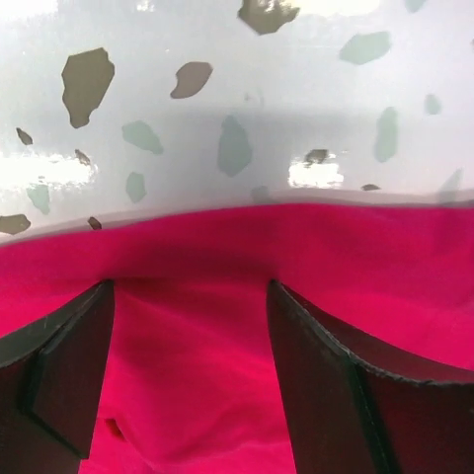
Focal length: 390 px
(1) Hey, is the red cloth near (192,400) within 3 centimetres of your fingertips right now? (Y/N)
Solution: N
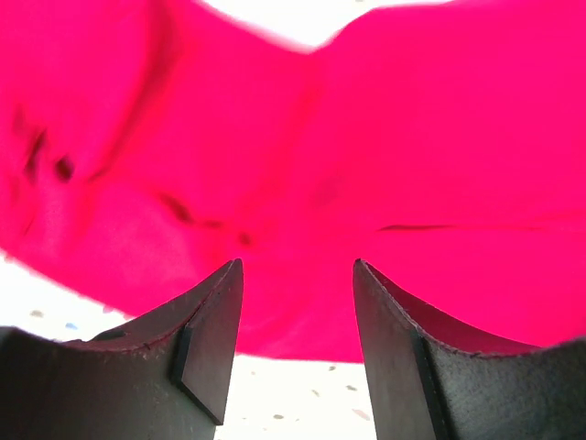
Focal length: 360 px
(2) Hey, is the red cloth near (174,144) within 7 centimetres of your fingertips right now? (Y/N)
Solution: N
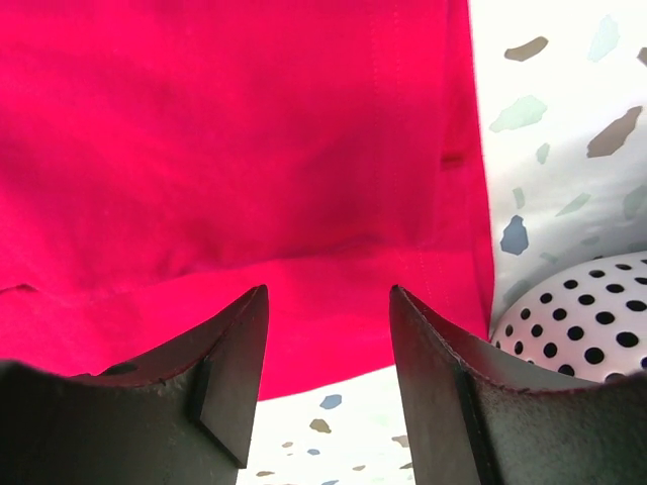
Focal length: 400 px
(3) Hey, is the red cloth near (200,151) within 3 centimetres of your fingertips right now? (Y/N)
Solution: N
